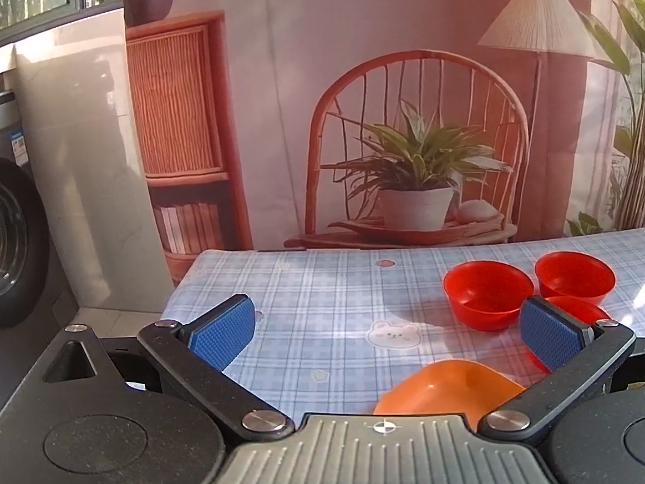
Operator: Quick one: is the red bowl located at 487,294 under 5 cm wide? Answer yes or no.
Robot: no
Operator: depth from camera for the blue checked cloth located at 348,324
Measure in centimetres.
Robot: The blue checked cloth located at 348,324 sits about 52.0 cm away.
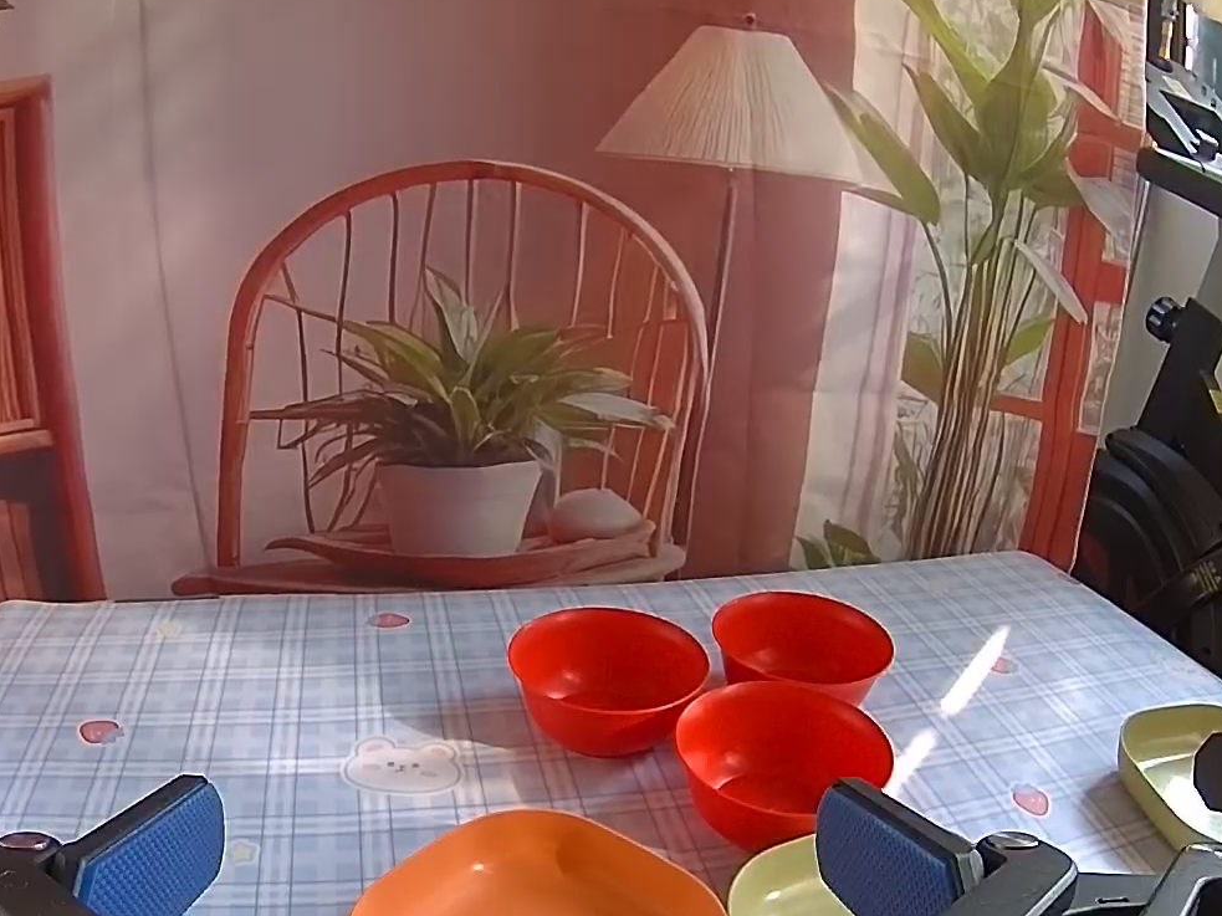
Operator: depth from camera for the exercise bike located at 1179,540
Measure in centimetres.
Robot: The exercise bike located at 1179,540 sits about 88.0 cm away.
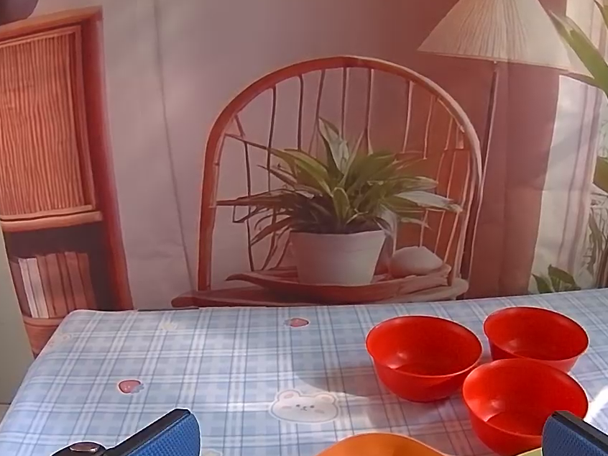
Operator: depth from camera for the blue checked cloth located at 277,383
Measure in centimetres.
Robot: The blue checked cloth located at 277,383 sits about 55.5 cm away.
